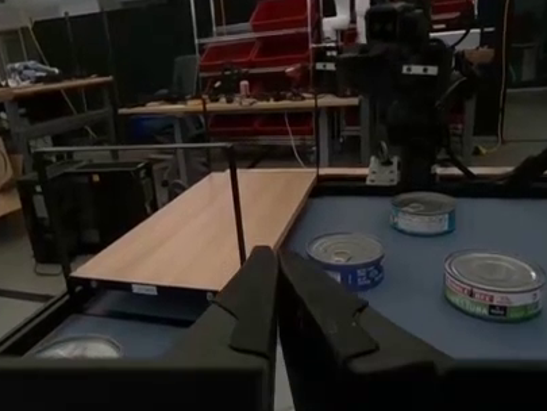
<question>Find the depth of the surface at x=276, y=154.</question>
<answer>3.74 metres</answer>
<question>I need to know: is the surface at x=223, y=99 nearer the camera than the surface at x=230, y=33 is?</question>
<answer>Yes</answer>
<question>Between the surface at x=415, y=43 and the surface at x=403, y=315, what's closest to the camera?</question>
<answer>The surface at x=403, y=315</answer>
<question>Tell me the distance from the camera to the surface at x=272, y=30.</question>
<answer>3.37 metres</answer>
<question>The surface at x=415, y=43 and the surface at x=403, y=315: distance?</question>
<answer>0.35 metres</answer>
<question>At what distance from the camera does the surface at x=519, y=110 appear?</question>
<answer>4.58 metres</answer>
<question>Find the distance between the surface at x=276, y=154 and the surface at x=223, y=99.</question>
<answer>0.74 metres</answer>
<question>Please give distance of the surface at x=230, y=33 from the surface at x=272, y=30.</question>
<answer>0.53 metres</answer>
